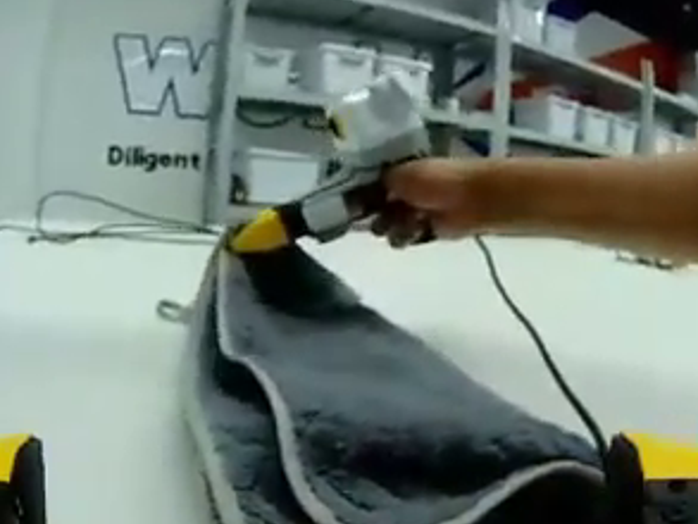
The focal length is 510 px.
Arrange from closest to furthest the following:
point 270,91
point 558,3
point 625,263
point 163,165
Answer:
point 625,263, point 270,91, point 163,165, point 558,3

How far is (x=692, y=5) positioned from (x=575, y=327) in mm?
4718

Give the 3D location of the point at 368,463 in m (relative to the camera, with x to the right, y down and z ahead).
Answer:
(0.008, 0.079, 0.186)

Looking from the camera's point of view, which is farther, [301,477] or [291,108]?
[291,108]

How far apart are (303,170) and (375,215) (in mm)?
2309

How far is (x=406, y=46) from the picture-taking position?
3.055 metres

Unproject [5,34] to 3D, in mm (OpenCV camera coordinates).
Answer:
(-2017, -1306, 2240)

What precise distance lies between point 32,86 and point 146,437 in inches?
115.38

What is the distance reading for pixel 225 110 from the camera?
2.300m

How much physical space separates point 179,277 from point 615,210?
0.503 metres

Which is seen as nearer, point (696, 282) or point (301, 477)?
point (301, 477)

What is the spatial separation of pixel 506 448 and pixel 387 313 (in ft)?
1.184

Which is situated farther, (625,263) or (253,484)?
(625,263)

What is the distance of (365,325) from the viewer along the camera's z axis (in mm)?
351

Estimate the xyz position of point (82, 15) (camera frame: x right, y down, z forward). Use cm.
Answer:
(-156.1, -142.5, 239.9)

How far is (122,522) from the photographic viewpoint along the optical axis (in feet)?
0.565

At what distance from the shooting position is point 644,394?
343 millimetres

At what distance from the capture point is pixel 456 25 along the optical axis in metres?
2.593

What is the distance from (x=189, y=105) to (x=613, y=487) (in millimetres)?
2940

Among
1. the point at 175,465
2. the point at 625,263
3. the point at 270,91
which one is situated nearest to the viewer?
the point at 175,465

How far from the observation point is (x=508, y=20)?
2.745 metres

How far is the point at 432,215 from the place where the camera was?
0.425m

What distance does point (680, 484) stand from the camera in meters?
0.079
